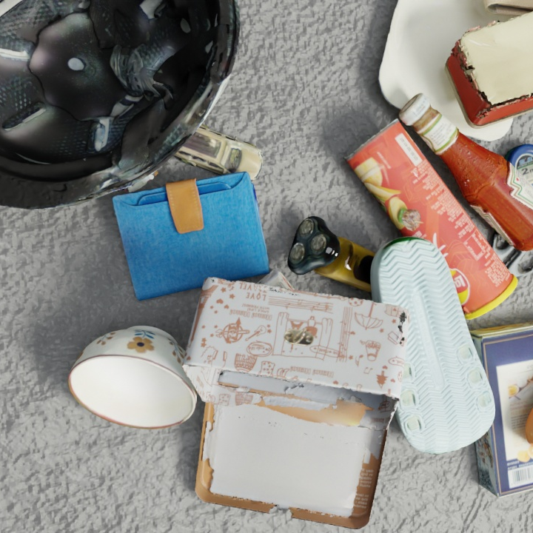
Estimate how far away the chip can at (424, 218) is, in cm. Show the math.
Opposite edges: (369, 138), (495, 308)
True span parallel to the image plane ≈ 22.0 cm
Span in pixels = √((495 - 369)² + (308 - 138)²) = 212 px
Focal length ≈ 680 px
Distance from the camera = focal length · true span / span in pixels = 680 · 22.0 / 212 = 70.6 cm
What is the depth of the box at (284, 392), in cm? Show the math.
Opposite edges: (276, 270), (276, 506)
True span parallel to the image plane ≈ 21.6 cm
Span in pixels = 506 - 270 = 236 px
Distance from the camera = focal length · true span / span in pixels = 680 · 21.6 / 236 = 62.2 cm
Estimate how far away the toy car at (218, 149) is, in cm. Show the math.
Opposite edges: (186, 141), (260, 170)
True span parallel to the image plane ≈ 7.9 cm
Span in pixels = √((260 - 186)² + (170 - 141)²) = 79 px
Distance from the camera = focal length · true span / span in pixels = 680 · 7.9 / 79 = 68.0 cm
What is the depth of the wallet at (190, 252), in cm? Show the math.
Opposite edges: (123, 249), (261, 221)
True span parallel to the image plane ≈ 13.6 cm
Span in pixels = √((261 - 123)² + (249 - 221)²) = 141 px
Distance from the camera = focal length · true span / span in pixels = 680 · 13.6 / 141 = 65.6 cm
